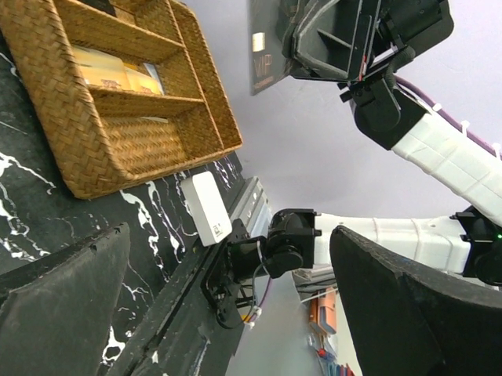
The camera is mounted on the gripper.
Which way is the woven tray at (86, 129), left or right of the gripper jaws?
Left
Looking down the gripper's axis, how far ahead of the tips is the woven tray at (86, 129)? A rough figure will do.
140 mm
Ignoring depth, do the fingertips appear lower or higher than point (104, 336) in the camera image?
Higher
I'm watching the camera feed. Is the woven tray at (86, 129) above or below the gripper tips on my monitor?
Above
